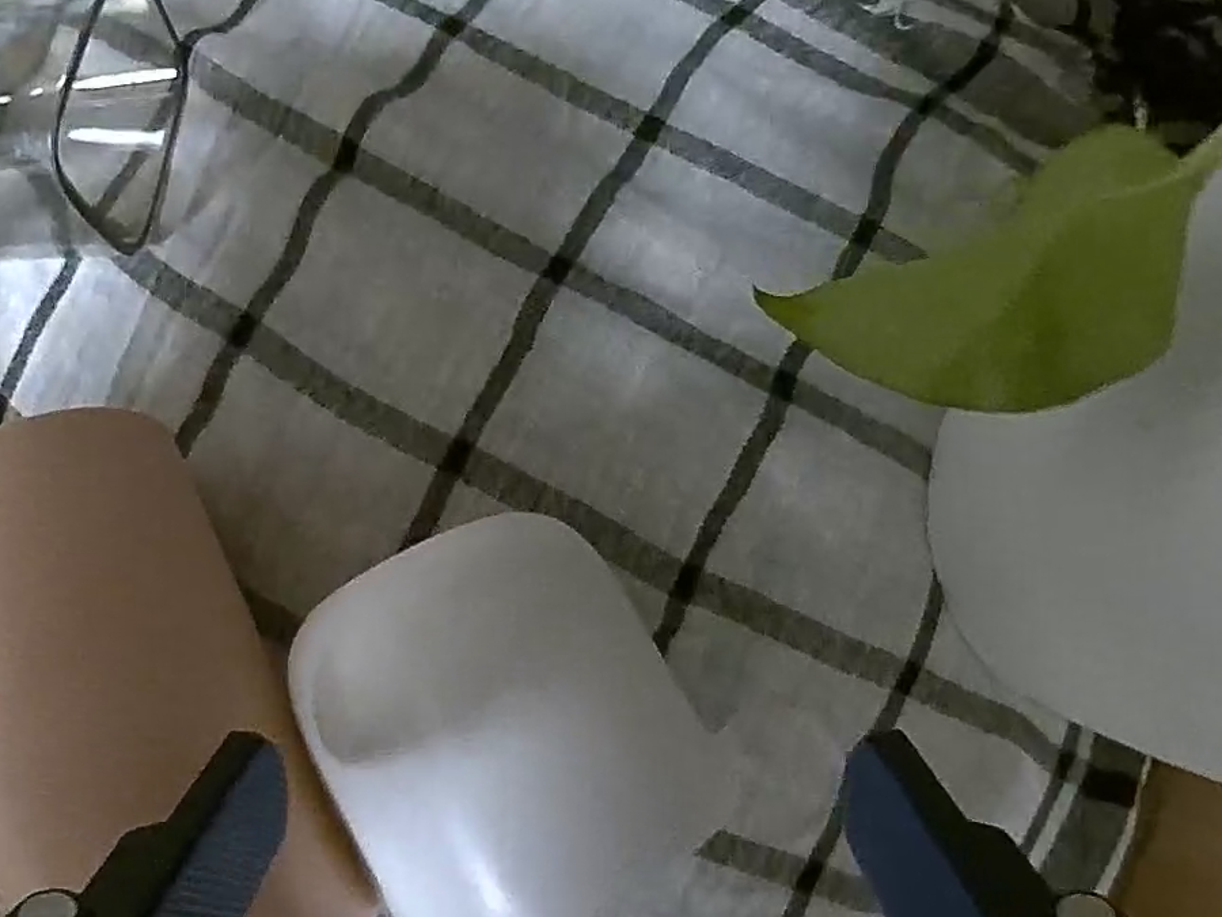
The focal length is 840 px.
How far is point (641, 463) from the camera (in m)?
0.194
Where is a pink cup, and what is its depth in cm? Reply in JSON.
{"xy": [87, 643], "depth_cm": 12.1}
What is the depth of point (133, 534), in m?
0.135
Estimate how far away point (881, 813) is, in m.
0.095
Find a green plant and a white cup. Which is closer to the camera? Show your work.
Green plant: at (1047, 290), depth ≈ 7.9 cm
White cup: at (496, 739), depth ≈ 12.5 cm
Depths: 7.9 < 12.5
Answer: green plant
